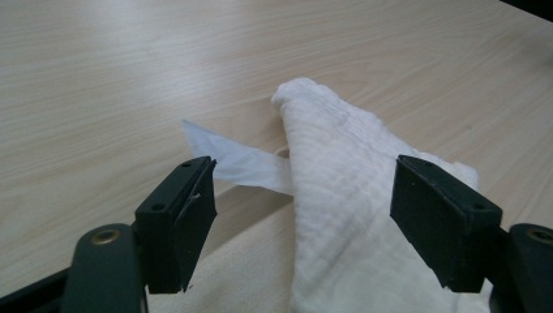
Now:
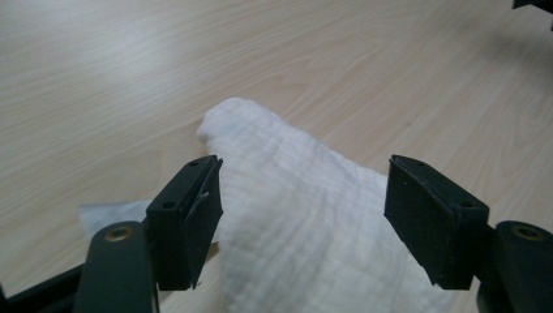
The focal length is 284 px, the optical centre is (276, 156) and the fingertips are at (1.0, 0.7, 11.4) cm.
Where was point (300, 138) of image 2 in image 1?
[366, 117]
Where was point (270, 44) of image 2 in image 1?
[332, 47]
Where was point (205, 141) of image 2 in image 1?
[279, 107]
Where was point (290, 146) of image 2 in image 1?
[357, 121]
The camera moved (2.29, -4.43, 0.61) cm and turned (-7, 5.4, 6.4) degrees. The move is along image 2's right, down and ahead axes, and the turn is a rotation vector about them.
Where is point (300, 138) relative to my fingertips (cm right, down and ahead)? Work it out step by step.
Match in image 1: (366, 117)
Lens distortion: small
Without the rotation = (366, 117) rotated by (7, -5.4, -6.4) degrees = (332, 74)
Disparity in y = 74 - 138 = -64 px
Pixels from centre = 74 - 156 = -82 px
Depth = (focal length * move down - pixels from centre * move ahead) / disparity = (284 * (-4.43) - (-82) * 0.61) / (-64) = (-1258.12 - (-50.02)) / (-64) = -1208.1 / (-64) = 18.9 cm
Right of the camera = (x - centre x) * depth / focal length = (300 - 276) * 18.9 / 284 = 1.6 cm
Down from the camera = (y - centre y) * depth / focal length = (138 - 156) * 18.9 / 284 = -1.2 cm
From the fingertips = (right, down, depth) - fingertips = (1.6, -1.2, 18.9) - (1.0, 0.7, 11.4) = (0.6, -1.9, 7.5) cm
Between the fingers? no
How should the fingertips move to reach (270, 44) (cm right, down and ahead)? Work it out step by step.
Match in image 1: (332, 47)
Lens distortion: small
Without the rotation = (332, 47) rotated by (7, -5.4, -6.4) degrees = (292, 2)
Disparity in y = 2 - 44 = -42 px
Pixels from centre = 2 - 156 = -154 px
Depth = (focal length * move down - pixels from centre * move ahead) / disparity = (284 * (-4.43) - (-154) * 0.61) / (-42) = (-1258.12 - (-93.94)) / (-42) = -1164.18 / (-42) = 27.7 cm
Right of the camera = (x - centre x) * depth / focal length = (270 - 276) * 27.7 / 284 = -0.6 cm
Down from the camera = (y - centre y) * depth / focal length = (44 - 156) * 27.7 / 284 = -10.9 cm
From the fingertips = (right, down, depth) - fingertips = (-0.6, -10.9, 27.7) - (1.0, 0.7, 11.4) = (-1.6, -11.6, 16.3) cm
Between the fingers? no
